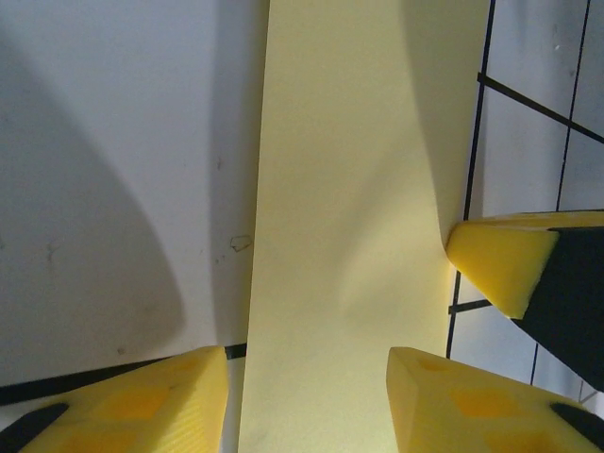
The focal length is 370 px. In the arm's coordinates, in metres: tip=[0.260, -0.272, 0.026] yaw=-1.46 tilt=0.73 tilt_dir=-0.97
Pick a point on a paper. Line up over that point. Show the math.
Paper: pixel (370, 80)
Going straight down, the gripper lands at: (267, 340)
Offset right in the image ≈ 0.040 m
Offset up in the image ≈ 0.077 m
Image right, in the arm's axes = (cos(yaw), sin(yaw)) = (cos(-1.46), sin(-1.46)) = (0.111, -0.994)
Image up, in the arm's axes = (-sin(yaw), cos(yaw)) = (0.994, 0.111)
Move = offset right × image right + offset up × image up = 0.040 × (0.111, -0.994) + 0.077 × (0.994, 0.111) = (0.081, -0.031) m
Target = tip + move = (0.260, -0.272) + (0.081, -0.031) = (0.341, -0.303) m
Length of the move = √(0.081² + (-0.031)²) = 0.087 m
Lined up already (within 0.02 m)? 0.087 ≥ 0.02, so no
